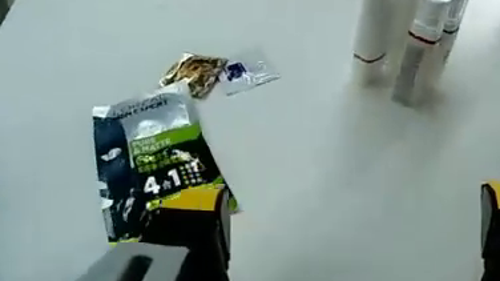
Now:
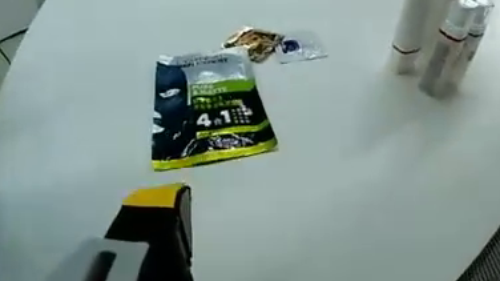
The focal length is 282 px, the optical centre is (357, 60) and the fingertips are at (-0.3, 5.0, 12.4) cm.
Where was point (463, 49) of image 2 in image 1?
[438, 50]
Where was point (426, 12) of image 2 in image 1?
[389, 11]
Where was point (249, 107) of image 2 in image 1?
[198, 160]
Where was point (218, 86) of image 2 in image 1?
[161, 139]
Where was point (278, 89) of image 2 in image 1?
[229, 129]
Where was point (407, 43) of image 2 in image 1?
[371, 49]
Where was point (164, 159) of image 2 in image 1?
[122, 237]
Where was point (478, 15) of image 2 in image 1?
[452, 8]
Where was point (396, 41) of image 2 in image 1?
[358, 49]
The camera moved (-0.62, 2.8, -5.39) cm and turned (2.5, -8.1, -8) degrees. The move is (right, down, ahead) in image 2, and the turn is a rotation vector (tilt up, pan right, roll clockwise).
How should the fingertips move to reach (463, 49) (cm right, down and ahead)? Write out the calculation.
Match in image 1: (438, 50)
Lens distortion: small
Without the rotation = (438, 50) rotated by (-2.5, 8.1, 8) degrees = (483, 77)
Parallax in y = 77 - 49 = 28 px
Pixels from centre = 77 - 60 = 17 px
Depth = (focal length × move down - pixels from centre × move ahead) / parallax = (282 × 2.8 - 17 × (-5.39)) / 28 = (789.6 - (-91.63)) / 28 = 881.23 / 28 = 31.5 cm
Right of the camera ≈ 12.4 cm
Down from the camera ≈ -1.2 cm
From the fingertips = (right, down, depth) - fingertips = (12.4, -1.2, 31.5) - (-0.3, 5.0, 12.4) = (12.7, -6.2, 19.1) cm
Would closing now pinch that exact spot? no
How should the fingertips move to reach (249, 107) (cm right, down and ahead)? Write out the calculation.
Match in image 1: (198, 160)
Lens distortion: too large to triangulate
Estimated depth ≈ 26.3 cm
Right of the camera ≈ -10.8 cm
Down from the camera ≈ 4.6 cm
From the fingertips = (right, down, depth) - fingertips = (-10.8, 4.6, 26.3) - (-0.3, 5.0, 12.4) = (-10.5, -0.4, 13.9) cm
Would closing now pinch that exact spot? no
